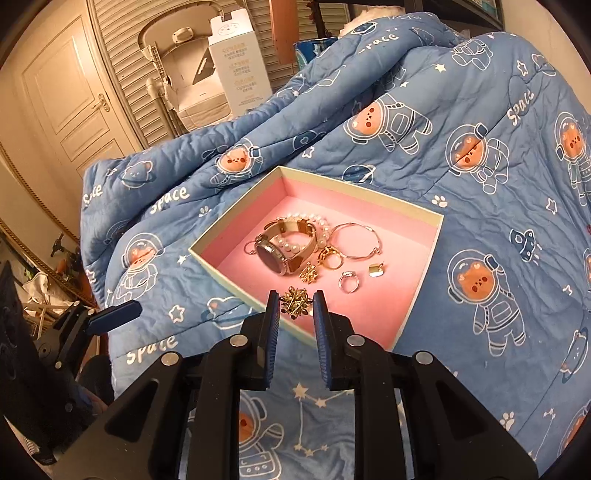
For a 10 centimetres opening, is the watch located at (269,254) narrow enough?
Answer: yes
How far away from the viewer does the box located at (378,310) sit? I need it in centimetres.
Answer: 18.5 centimetres
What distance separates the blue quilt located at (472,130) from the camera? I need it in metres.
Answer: 0.195 metres
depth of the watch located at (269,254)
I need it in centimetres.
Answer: 20.7 centimetres
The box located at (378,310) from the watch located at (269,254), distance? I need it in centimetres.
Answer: 11.1 centimetres
